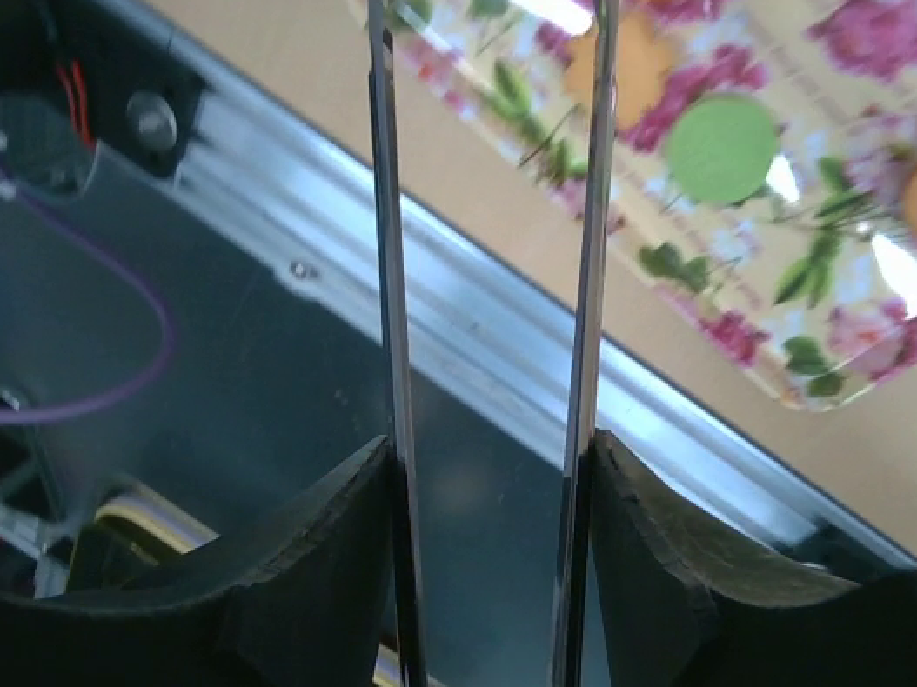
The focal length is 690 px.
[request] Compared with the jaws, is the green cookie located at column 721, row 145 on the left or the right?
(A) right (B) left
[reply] A
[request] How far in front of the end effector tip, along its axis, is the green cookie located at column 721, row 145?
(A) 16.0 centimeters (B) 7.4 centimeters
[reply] A
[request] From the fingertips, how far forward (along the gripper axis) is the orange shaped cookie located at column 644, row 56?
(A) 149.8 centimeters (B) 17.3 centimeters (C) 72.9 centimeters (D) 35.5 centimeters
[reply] B
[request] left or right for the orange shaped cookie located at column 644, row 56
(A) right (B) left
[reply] A
